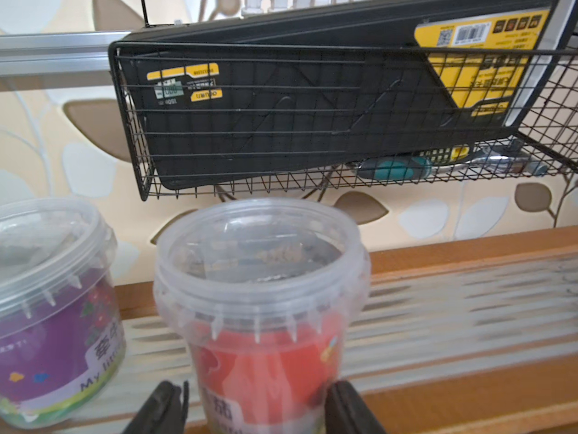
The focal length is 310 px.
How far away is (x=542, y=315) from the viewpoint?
170mm

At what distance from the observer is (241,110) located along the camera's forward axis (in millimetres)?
183

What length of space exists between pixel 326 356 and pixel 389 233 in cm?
42.7

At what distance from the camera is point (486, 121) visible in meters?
0.236

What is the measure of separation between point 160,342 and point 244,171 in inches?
4.46

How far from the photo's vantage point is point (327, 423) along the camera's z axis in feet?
0.289

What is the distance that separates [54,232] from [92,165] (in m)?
0.264

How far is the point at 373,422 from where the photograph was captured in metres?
0.076

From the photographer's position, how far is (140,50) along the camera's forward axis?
0.153 metres

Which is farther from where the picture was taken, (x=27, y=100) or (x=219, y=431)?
(x=27, y=100)

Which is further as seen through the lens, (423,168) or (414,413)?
(423,168)

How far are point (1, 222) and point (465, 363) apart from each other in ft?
0.673

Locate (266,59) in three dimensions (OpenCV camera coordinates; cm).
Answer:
(-1.3, -8.2, 17.1)

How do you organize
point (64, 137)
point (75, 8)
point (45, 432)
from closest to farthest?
point (45, 432) < point (75, 8) < point (64, 137)

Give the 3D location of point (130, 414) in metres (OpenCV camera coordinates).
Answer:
(-0.064, 0.074, 0.115)

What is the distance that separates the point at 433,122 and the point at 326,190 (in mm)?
213

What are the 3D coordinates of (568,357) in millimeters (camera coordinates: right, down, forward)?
(121, 58, 148)

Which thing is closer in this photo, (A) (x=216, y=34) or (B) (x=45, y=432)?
(B) (x=45, y=432)

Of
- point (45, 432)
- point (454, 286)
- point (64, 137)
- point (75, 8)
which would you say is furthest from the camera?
point (64, 137)

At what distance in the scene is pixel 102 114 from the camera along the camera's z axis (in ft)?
1.029

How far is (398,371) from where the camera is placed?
13.7cm

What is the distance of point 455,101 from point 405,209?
0.270 meters

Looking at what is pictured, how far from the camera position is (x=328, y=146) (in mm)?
215
